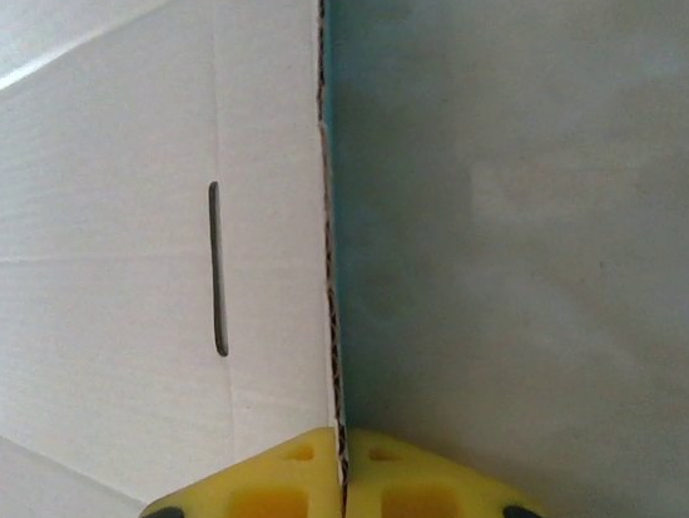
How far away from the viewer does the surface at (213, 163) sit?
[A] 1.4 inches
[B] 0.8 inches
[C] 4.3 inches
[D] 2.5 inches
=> C
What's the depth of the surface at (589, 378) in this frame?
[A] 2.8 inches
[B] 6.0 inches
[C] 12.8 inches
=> A
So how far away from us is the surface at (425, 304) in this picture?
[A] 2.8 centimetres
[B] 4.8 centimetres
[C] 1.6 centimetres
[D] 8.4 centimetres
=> D
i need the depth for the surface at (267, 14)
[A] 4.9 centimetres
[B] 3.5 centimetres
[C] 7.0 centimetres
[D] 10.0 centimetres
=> D
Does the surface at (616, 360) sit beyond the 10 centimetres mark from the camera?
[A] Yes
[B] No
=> B
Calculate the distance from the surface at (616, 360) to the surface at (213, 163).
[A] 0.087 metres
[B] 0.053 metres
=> A
